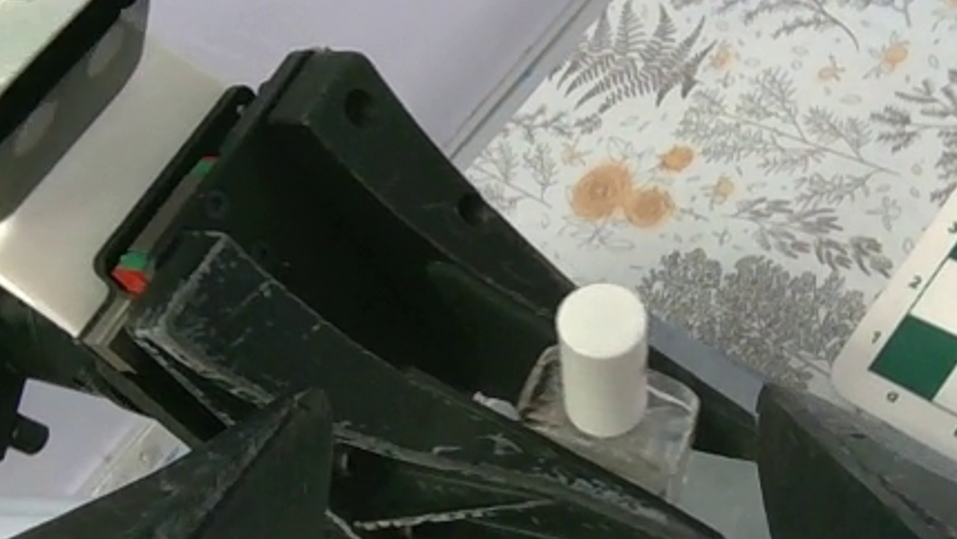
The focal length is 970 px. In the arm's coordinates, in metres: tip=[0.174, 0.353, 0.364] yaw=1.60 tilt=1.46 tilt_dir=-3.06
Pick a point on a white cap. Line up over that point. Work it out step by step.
White cap: at (598, 314)
Going straight down, the gripper lands at: (690, 526)
Gap right in the picture ~ 0.005 m, ignoring height (the point only appears left of the landing spot because of the viewpoint)
Gap up in the picture ~ 0.022 m
Picture right, in the arm's axes = (cos(yaw), sin(yaw)) = (cos(1.60), sin(1.60)) = (-0.029, 1.000)
Picture up, in the arm's axes = (-sin(yaw), cos(yaw)) = (-1.000, -0.029)
Move = gap right * picture right + gap up * picture up = 0.005 * (-0.029, 1.000) + 0.022 * (-1.000, -0.029) = (-0.022, 0.004) m
Target = tip + move = (0.174, 0.353) + (-0.022, 0.004) = (0.152, 0.357) m
Length of the move = sqrt((-0.022)**2 + 0.004**2) = 0.022 m
Lined up before the move (within 0.02 m)? 0.022 >= 0.02, so no
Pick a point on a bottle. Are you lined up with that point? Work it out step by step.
Bottle: at (604, 405)
Going straight down, the gripper lands at: (690, 526)
Gap right in the picture ~ -0.003 m
Gap up in the picture ~ 0.013 m
Picture right, in the arm's axes = (cos(yaw), sin(yaw)) = (cos(1.60), sin(1.60)) = (-0.029, 1.000)
Picture up, in the arm's axes = (-sin(yaw), cos(yaw)) = (-1.000, -0.029)
Move = gap right * picture right + gap up * picture up = -0.003 * (-0.029, 1.000) + 0.013 * (-1.000, -0.029) = (-0.013, -0.003) m
Target = tip + move = (0.174, 0.353) + (-0.013, -0.003) = (0.161, 0.350) m
Length of the move = sqrt((-0.013)**2 + (-0.003)**2) = 0.013 m
Lined up (within 0.02 m)? 0.013 < 0.02, so yes
